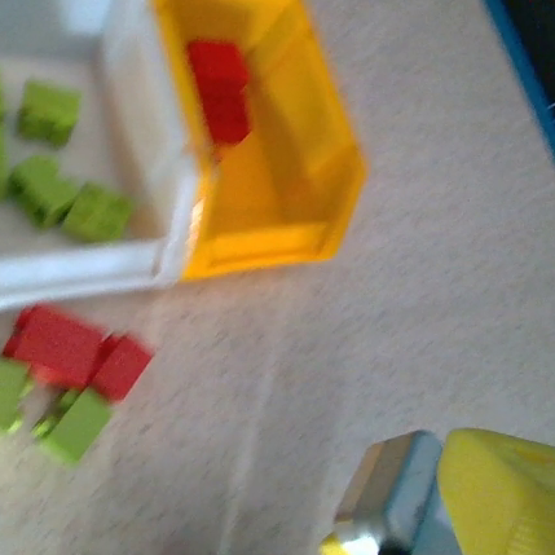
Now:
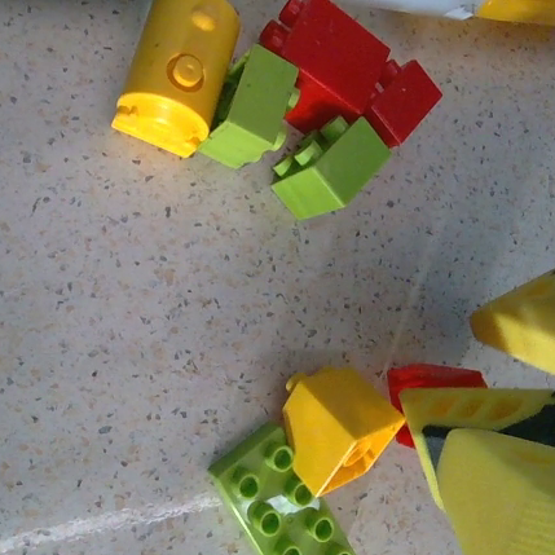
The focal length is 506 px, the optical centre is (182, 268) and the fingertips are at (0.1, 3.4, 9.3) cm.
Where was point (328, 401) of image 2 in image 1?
out of view
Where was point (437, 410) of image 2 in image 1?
out of view
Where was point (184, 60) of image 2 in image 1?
out of view
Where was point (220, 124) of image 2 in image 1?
out of view
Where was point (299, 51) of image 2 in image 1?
[29, 350]
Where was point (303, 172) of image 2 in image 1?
[42, 442]
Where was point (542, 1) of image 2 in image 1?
[233, 262]
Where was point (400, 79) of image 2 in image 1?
[116, 350]
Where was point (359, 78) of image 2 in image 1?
[80, 359]
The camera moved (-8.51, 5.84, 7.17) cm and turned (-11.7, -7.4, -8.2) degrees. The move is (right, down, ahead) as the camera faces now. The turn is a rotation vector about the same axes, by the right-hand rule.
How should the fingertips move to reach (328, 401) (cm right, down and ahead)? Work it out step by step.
In image 1: out of view, so can't triangulate
Depth by eye ≈ 17.6 cm
Right of the camera = (x - centre x) * depth / focal length = (328 - 182) * 17.6 / 506 = 5.1 cm
Down from the camera = (y - centre y) * depth / focal length = (401 - 268) * 17.6 / 506 = 4.6 cm
From the fingertips = (right, down, depth) - fingertips = (5.1, 4.6, 17.6) - (0.1, 3.4, 9.3) = (5.0, 1.2, 8.3) cm
Is that point where the fingertips would close? no
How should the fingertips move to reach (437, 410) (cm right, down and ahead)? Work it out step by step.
In image 1: out of view, so can't triangulate
Depth by eye ≈ 16.6 cm
Right of the camera = (x - centre x) * depth / focal length = (437 - 182) * 16.6 / 506 = 8.4 cm
Down from the camera = (y - centre y) * depth / focal length = (410 - 268) * 16.6 / 506 = 4.7 cm
From the fingertips = (right, down, depth) - fingertips = (8.4, 4.7, 16.6) - (0.1, 3.4, 9.3) = (8.3, 1.3, 7.3) cm
Is that point where the fingertips would close? no
